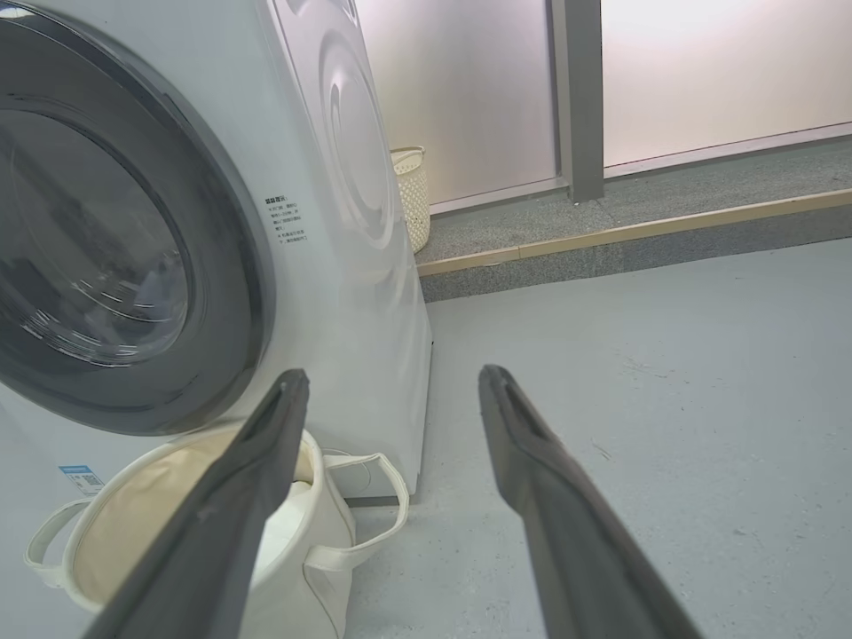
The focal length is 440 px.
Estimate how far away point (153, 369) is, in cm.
55.2
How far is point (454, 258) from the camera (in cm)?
118.0
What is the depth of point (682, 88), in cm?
125.6
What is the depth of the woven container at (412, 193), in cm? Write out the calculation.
Physical span ≈ 27.2 cm
Endpoints: (406, 147), (421, 249)
Apparent span = √((421 - 406)² + (249 - 147)²) = 103 px
Depth = focal length · physical span / apparent span = 440 · 27.2 / 103 = 116.2 cm
